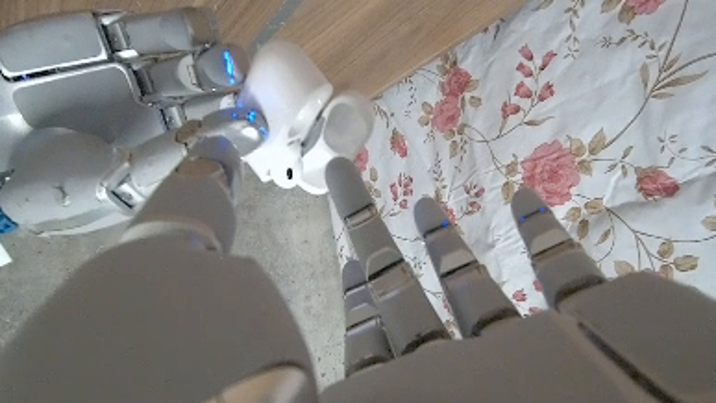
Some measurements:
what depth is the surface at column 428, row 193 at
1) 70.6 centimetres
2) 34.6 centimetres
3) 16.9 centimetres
1

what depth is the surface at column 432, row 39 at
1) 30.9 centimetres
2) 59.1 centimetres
2

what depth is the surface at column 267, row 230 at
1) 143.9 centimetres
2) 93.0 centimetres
2

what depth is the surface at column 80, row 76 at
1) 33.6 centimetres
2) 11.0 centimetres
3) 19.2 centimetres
3

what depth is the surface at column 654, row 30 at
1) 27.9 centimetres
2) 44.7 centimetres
2

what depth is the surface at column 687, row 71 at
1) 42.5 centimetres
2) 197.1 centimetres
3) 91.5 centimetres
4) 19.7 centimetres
1

